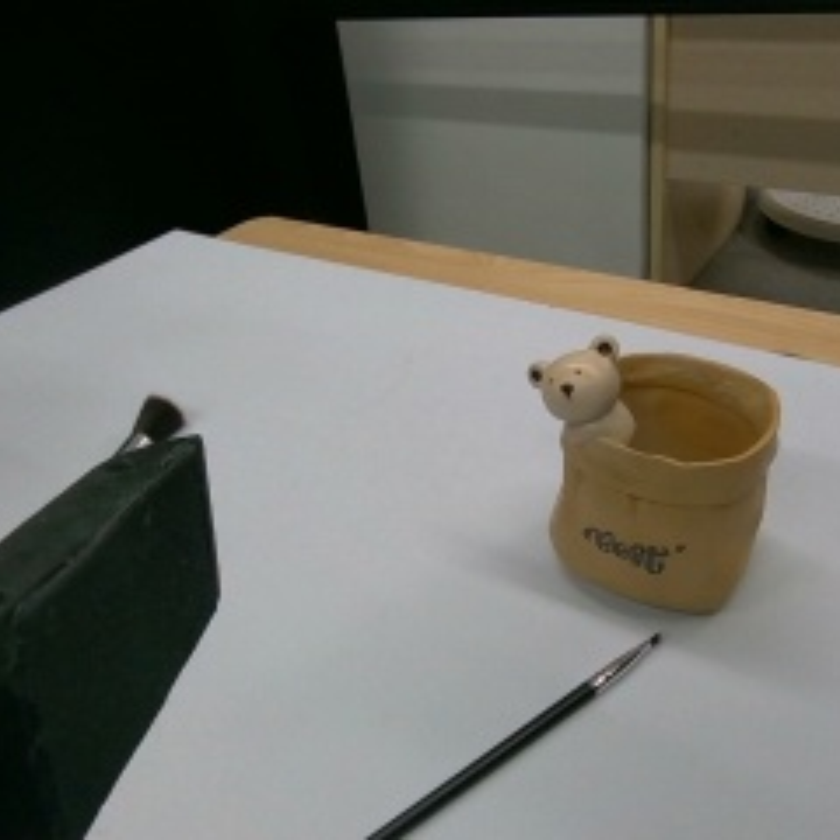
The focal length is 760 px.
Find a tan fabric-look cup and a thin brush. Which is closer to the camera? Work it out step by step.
Tan fabric-look cup: at (656, 519), depth: about 26.5 cm
Thin brush: at (159, 418), depth: about 42.4 cm
Comparison: 26.5 < 42.4
Answer: tan fabric-look cup
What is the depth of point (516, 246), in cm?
176.6
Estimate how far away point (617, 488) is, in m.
0.266
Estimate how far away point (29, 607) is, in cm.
6.0
